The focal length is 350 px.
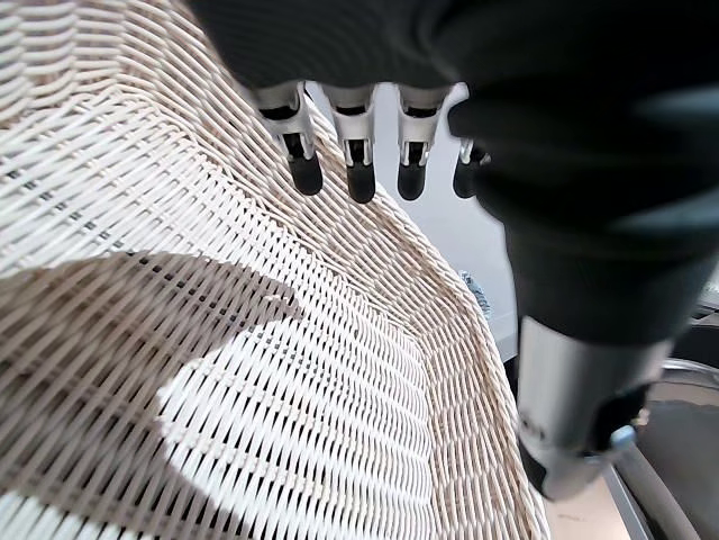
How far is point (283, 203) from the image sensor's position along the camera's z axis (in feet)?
0.801

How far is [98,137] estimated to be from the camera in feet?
0.550

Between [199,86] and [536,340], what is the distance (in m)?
0.229

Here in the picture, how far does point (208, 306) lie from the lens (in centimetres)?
17.1

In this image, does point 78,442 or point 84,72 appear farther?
point 84,72

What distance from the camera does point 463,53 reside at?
0.170 feet

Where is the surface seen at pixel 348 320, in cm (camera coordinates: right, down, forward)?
(-1.4, 2.2, 25.4)

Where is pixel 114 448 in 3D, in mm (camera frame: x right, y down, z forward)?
(-85, 53, 118)

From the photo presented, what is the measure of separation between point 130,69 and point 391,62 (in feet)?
0.650

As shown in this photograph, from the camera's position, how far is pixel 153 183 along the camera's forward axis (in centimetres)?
18.0

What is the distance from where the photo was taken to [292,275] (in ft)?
0.763

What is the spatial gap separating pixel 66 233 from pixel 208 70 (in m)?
0.126

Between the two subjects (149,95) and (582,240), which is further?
(149,95)

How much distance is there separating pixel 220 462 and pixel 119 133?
0.165 metres

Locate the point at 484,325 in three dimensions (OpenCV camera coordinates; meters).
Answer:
(0.102, 0.031, 0.306)

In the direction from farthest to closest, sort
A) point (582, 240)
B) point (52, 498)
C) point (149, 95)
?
point (149, 95) → point (52, 498) → point (582, 240)

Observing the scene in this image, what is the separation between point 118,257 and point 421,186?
5.36 inches

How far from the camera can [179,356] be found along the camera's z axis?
0.487 ft

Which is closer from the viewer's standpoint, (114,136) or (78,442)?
(78,442)

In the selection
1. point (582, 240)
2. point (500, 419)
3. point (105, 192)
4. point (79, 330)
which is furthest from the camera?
point (500, 419)

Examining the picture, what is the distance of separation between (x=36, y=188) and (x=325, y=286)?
15.7 centimetres

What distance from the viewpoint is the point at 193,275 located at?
17.4 cm

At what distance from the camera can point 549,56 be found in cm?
4.4
